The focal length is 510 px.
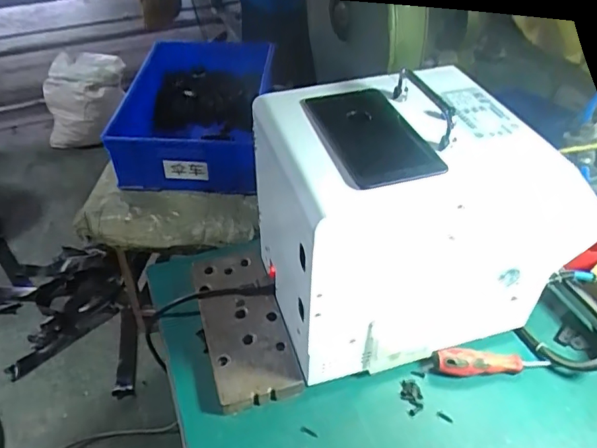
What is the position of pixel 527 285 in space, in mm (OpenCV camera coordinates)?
(268, 72, 606)

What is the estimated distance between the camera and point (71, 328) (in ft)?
5.846

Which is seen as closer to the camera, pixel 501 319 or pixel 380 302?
pixel 380 302

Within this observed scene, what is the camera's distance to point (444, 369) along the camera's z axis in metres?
0.632

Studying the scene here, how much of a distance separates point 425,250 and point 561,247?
18.0 cm

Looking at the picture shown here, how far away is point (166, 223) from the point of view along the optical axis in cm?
119.3

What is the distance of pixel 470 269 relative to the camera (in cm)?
54.8

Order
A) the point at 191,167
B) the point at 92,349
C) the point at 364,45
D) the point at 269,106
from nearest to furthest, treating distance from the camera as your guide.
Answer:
the point at 269,106, the point at 364,45, the point at 191,167, the point at 92,349

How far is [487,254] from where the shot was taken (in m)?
0.541

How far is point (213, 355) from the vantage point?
64.6cm

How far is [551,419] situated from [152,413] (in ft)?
3.925

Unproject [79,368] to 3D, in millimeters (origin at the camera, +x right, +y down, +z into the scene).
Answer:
(-711, 468, 1628)

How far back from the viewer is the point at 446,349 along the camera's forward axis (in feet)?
2.097

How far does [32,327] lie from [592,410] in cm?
175.1

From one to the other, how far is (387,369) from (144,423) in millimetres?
1091

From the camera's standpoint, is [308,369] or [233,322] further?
[233,322]

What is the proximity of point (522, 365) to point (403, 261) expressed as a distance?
10.31 inches

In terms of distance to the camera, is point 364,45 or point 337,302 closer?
point 337,302

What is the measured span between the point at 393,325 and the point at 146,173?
889mm

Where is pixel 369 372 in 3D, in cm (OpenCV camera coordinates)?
(8.7, 18.1, 62.6)

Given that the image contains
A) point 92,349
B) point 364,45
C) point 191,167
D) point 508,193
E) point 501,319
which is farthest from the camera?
point 92,349

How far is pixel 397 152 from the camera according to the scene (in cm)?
47.6

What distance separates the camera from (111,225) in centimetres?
122.7
